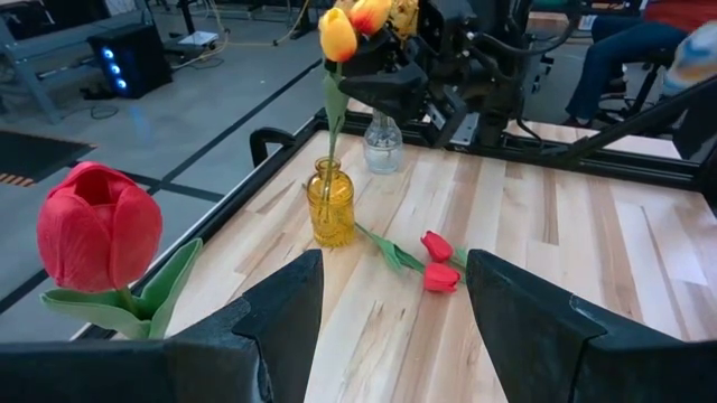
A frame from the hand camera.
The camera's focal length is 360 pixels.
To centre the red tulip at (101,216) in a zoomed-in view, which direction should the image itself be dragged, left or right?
right

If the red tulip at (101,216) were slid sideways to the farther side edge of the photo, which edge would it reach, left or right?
right

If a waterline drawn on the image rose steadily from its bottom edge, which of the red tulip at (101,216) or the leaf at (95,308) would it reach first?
the leaf

